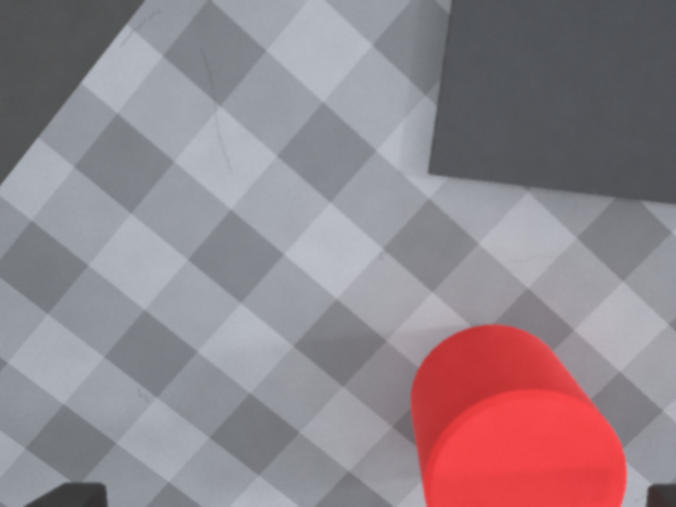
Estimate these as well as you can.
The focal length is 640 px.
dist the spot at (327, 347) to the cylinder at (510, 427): 53 mm.
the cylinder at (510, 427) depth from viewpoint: 117 mm.
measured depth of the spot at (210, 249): 152 mm.
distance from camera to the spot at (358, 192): 147 mm.
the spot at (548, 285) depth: 150 mm.
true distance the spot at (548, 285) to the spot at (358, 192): 50 mm.
